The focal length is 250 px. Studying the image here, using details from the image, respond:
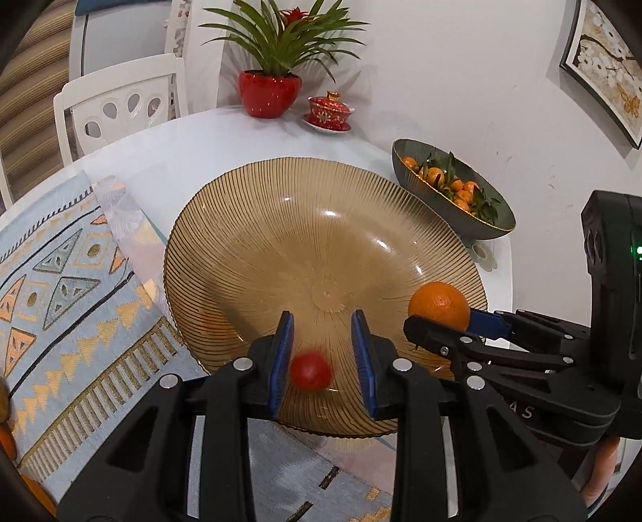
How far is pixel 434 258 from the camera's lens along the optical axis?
0.248 metres

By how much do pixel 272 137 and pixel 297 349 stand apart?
42.0 centimetres

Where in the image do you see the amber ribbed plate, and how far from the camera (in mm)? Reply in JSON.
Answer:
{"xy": [249, 249], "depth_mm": 231}

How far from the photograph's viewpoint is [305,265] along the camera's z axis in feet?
0.820

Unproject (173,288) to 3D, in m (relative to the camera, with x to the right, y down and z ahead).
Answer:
(-0.092, 0.019, 0.134)

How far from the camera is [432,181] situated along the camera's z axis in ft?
1.197

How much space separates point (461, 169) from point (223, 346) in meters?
0.548

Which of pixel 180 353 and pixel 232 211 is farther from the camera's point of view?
pixel 232 211

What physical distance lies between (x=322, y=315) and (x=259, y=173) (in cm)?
15.1

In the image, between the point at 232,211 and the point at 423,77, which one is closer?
the point at 232,211

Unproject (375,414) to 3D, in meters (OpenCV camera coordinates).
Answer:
(0.016, 0.047, 0.062)

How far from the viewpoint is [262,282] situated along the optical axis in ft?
0.731

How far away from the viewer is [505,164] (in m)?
0.398

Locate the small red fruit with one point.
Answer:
(311, 372)

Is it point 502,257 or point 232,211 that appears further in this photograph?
point 502,257

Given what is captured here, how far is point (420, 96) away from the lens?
0.431m

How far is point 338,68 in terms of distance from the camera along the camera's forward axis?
1.605ft

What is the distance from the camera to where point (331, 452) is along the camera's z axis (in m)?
0.132

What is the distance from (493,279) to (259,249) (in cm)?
35.7
